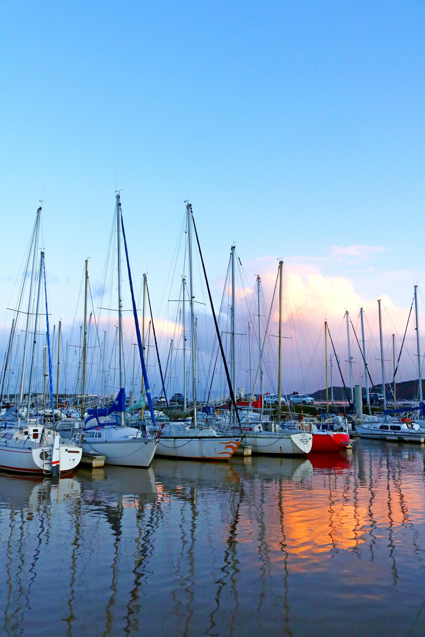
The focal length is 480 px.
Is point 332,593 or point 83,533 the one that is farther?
point 83,533

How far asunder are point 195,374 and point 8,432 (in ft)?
39.2

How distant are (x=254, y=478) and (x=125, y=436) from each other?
8.85 m

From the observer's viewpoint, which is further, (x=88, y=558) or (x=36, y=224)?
(x=36, y=224)

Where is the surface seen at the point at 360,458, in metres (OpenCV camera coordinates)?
(10.17, 9.64, 32.94)

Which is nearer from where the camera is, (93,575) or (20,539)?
(93,575)

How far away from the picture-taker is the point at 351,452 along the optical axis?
37.3 meters

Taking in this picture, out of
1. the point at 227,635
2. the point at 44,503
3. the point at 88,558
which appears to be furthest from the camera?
the point at 44,503

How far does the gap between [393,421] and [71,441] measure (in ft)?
122

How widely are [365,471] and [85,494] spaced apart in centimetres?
1523

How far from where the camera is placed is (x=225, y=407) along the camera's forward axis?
217 feet

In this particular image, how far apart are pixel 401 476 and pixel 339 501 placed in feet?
27.3

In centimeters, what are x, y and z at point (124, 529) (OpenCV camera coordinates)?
(-239, 573, 1295)

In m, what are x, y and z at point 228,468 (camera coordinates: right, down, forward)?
(0.90, 8.48, 26.95)

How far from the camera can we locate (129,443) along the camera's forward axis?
26.4 meters

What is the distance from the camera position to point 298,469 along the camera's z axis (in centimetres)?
2677

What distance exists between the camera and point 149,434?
96.1 feet

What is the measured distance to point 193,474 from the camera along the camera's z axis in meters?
24.5

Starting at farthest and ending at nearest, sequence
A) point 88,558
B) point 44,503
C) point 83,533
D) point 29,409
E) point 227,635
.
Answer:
point 29,409 > point 44,503 > point 83,533 > point 88,558 > point 227,635

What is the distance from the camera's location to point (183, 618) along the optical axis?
7574mm

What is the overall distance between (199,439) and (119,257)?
42.8 feet

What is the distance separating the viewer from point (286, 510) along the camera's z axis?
1541 cm

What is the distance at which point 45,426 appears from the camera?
84.5ft
